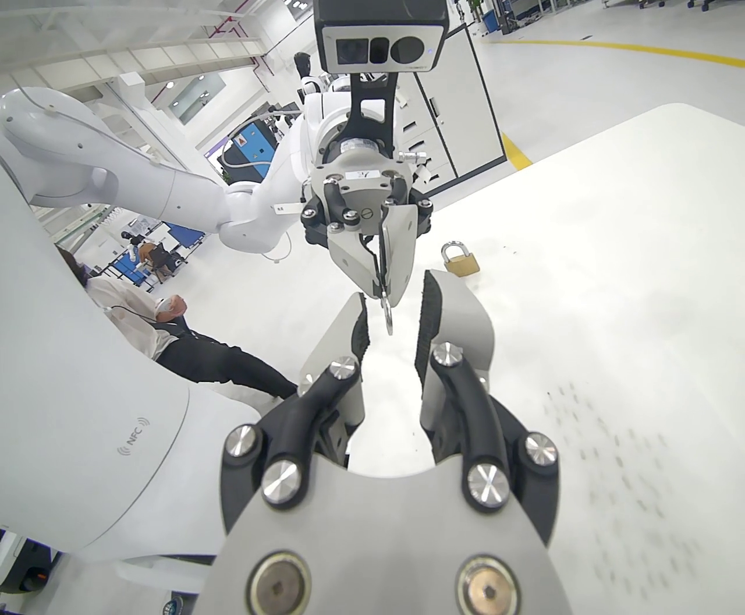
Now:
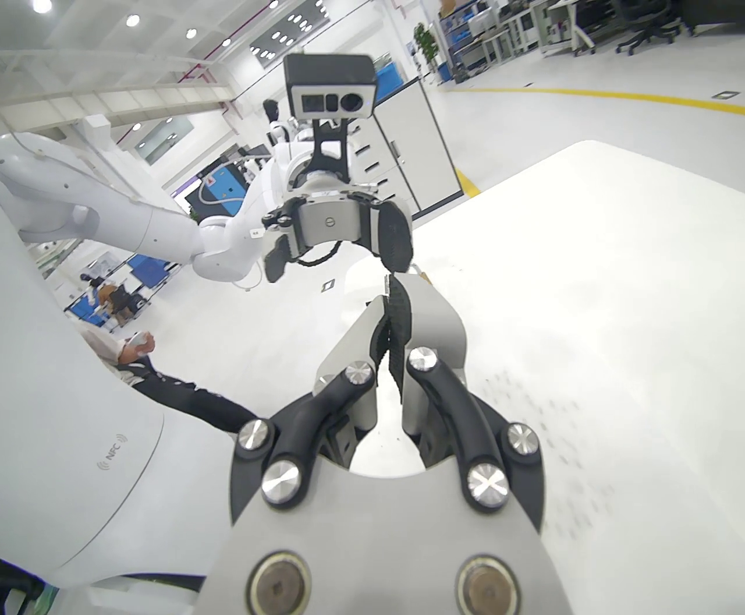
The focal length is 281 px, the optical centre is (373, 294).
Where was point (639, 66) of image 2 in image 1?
[713, 22]
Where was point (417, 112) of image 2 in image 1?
[461, 65]
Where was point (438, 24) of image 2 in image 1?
out of view
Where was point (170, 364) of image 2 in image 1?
[204, 324]
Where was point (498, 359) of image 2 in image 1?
[559, 368]
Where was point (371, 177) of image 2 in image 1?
[407, 138]
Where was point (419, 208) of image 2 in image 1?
[455, 175]
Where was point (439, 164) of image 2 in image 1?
[483, 126]
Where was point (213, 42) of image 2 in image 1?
out of view
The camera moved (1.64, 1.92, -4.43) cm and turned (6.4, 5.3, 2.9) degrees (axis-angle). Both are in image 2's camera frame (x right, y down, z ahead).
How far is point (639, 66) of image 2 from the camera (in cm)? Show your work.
In image 1: (713, 22)
Lens distortion: too large to triangulate
Depth ≈ 233.9 cm
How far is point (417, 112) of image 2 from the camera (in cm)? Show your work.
In image 1: (461, 65)
Lens distortion: too large to triangulate
Depth ≈ 197.4 cm
